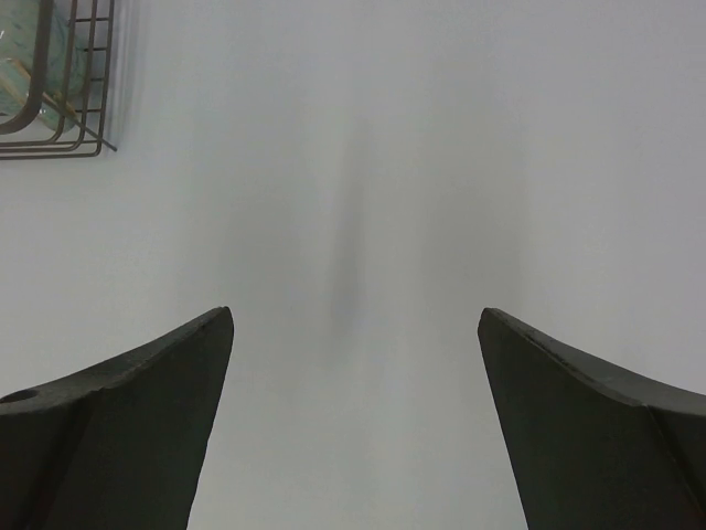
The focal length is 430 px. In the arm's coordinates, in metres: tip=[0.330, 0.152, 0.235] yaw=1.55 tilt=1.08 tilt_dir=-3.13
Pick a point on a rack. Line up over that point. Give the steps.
Rack: pixel (23, 142)
Where the gripper would land: (377, 335)
Error right in the picture ~ -0.307 m
Error up in the picture ~ 0.170 m
Picture right, in the arm's axes = (cos(yaw), sin(yaw)) = (cos(1.55), sin(1.55)) = (0.021, 1.000)
Picture up, in the arm's axes = (-sin(yaw), cos(yaw)) = (-1.000, 0.021)
Move = error right * picture right + error up * picture up = -0.307 * (0.021, 1.000) + 0.170 * (-1.000, 0.021) = (-0.176, -0.303) m
Target = tip + move = (0.330, 0.152) + (-0.176, -0.303) = (0.154, -0.151) m
Distance to move = sqrt((-0.176)**2 + (-0.303)**2) = 0.350 m
Lined up already (within 0.02 m)? 0.350 >= 0.02, so no
